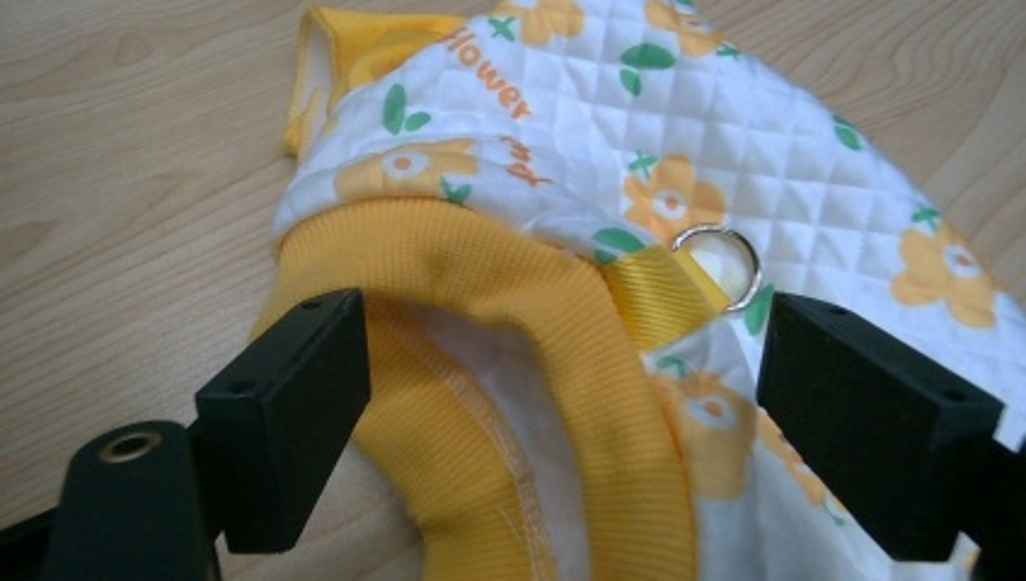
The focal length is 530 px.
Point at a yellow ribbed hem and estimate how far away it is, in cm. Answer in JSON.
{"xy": [424, 252], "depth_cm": 10.5}
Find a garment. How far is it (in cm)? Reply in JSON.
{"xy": [519, 139], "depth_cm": 12.9}
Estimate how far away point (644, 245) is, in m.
0.105
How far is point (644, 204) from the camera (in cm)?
14.5
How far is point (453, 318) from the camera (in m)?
0.121
